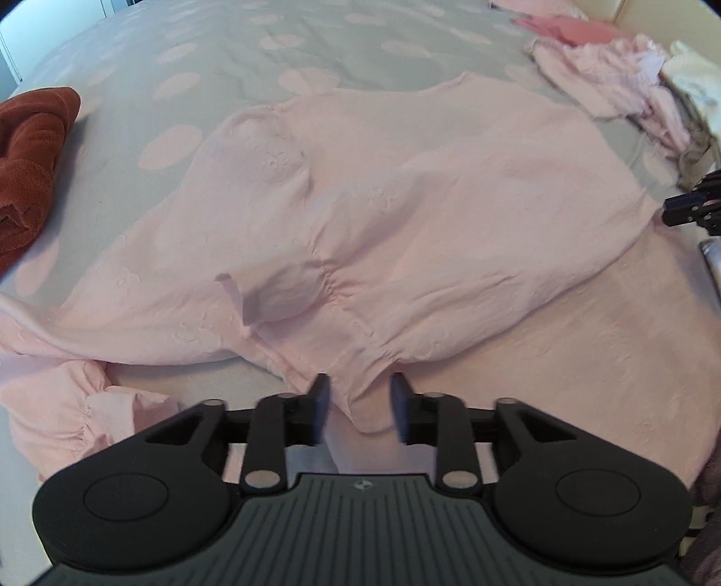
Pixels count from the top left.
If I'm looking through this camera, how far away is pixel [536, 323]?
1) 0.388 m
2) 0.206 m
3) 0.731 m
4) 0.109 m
2) 0.206 m
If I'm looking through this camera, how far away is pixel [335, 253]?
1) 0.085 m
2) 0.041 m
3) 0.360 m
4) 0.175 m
4) 0.175 m
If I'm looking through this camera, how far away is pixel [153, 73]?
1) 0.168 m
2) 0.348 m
2) 0.348 m
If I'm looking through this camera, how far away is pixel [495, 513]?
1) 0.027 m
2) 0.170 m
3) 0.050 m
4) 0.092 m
3) 0.050 m
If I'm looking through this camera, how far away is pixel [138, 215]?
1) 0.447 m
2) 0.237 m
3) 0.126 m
2) 0.237 m
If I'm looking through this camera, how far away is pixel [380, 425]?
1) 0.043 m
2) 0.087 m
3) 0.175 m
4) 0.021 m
3) 0.175 m
